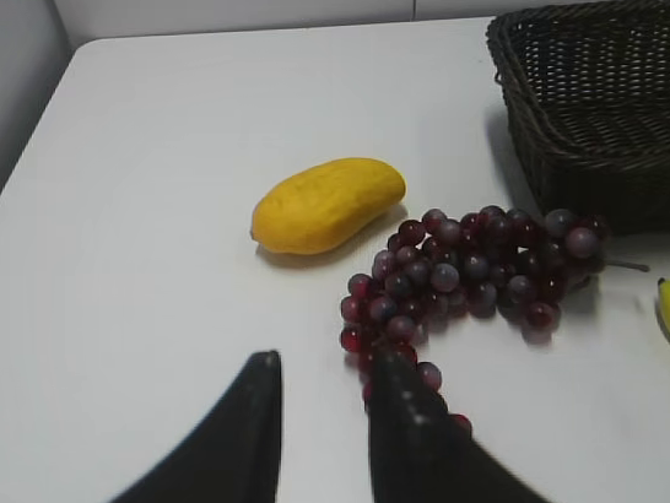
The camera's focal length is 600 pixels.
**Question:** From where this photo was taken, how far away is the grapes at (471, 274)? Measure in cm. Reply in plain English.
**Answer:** Depth: 39.0 cm.

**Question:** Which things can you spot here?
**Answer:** I can see a bunch of grapes, an oblong mango-like fruit, a woven basket, part of another item at the right edge, and the gripper's fingers.

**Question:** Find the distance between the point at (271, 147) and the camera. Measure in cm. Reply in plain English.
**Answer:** Close to 53.3 cm.

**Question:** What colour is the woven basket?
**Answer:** The basket is very dark, close to black.

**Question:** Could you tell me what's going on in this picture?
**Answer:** A dark gripper hovers over a white surface with a bunch of dark grapes, a yellow mango-like fruit and part of a dark woven basket.

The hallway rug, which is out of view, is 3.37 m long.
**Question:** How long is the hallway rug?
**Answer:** The hallway rug is 3.37 m long.

